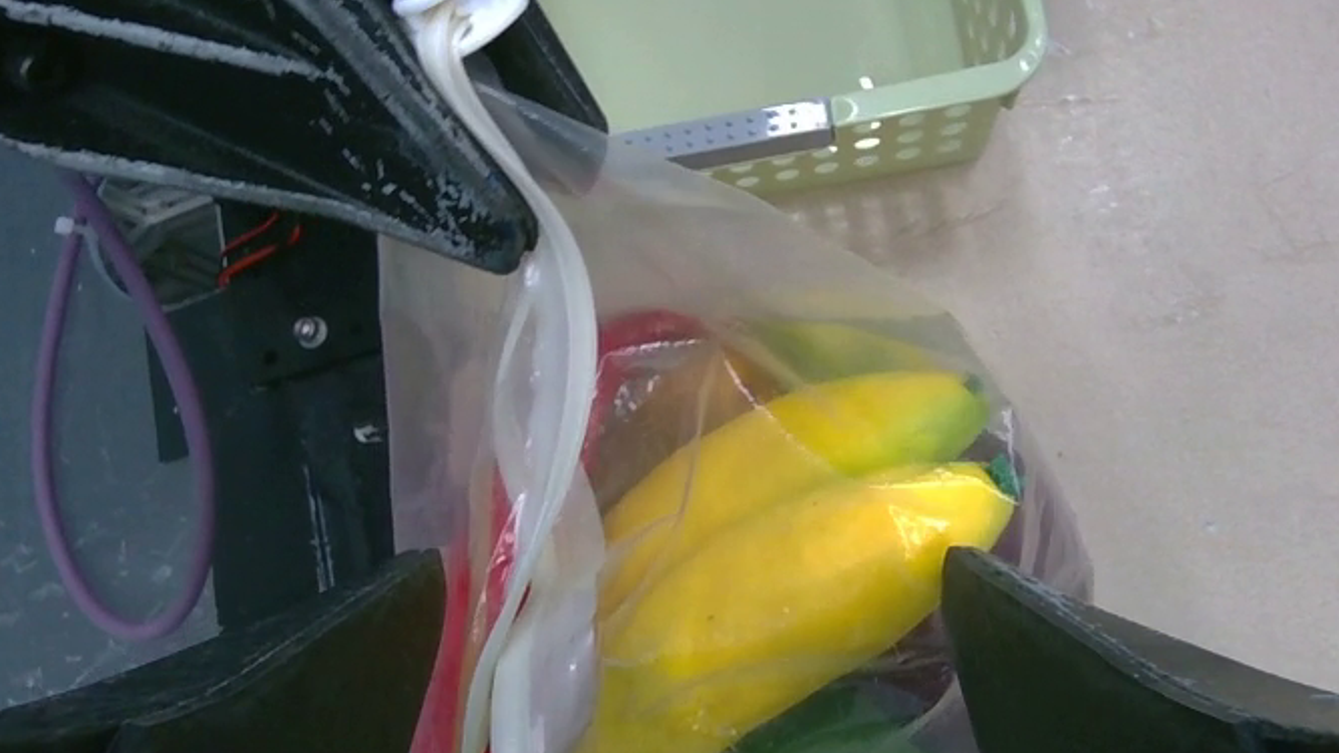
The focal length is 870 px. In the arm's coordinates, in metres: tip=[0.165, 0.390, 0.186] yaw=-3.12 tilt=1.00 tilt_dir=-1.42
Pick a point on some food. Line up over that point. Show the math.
Food: pixel (799, 587)
Going straight down, the gripper lands at: (689, 563)
Gap right in the image ≈ 0.019 m
Gap up in the image ≈ -0.004 m
Image right, in the arm's axes = (cos(yaw), sin(yaw)) = (cos(-3.12), sin(-3.12)) = (-1.000, -0.022)
Image up, in the arm's axes = (-sin(yaw), cos(yaw)) = (0.022, -1.000)
Move = gap right × image right + gap up × image up = 0.019 × (-1.000, -0.022) + (-0.004) × (0.022, -1.000) = (-0.019, 0.004) m
Goal = tip + move = (0.165, 0.390) + (-0.019, 0.004) = (0.146, 0.394) m
Distance to move = √((-0.019)² + 0.004²) = 0.019 m
Already lined up (within 0.02 m)? 0.019 < 0.02, so yes
